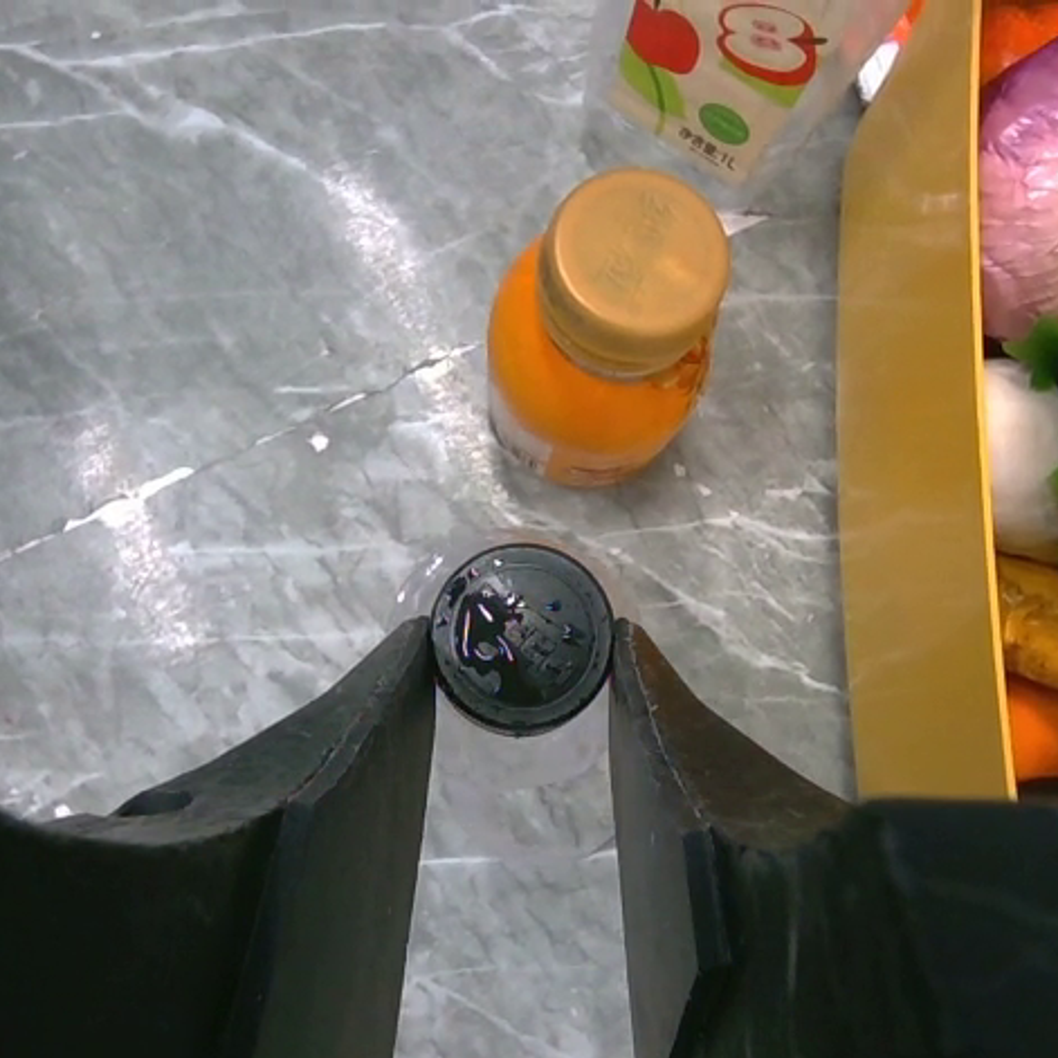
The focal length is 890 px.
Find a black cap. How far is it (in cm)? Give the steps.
Position in the image: (522, 618)
Opposite edges: (522, 544), (522, 735)
Apparent span = 735 − 544 = 191 px
Actual span ≈ 2.9 cm
Distance = focal length × actual span ÷ apparent span = 890 × 2.9 ÷ 191 = 13.5 cm
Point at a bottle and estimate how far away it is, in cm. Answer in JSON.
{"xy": [710, 90], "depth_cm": 25.1}
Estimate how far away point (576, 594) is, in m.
0.139
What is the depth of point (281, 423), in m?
0.294
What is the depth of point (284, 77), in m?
0.308
